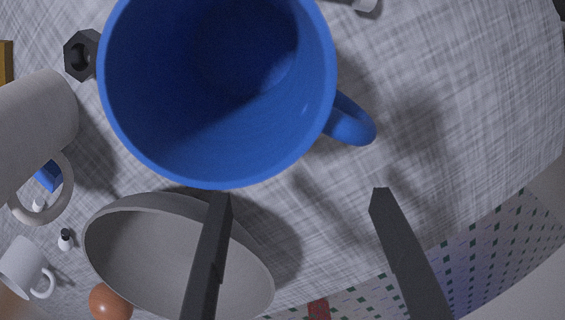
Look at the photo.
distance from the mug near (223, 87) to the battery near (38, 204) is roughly 0.261 m
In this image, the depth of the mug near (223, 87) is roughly 0.158 m.
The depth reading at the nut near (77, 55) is 0.133 m.
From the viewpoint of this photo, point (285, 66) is 0.152 m away.
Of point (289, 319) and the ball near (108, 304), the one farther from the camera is point (289, 319).
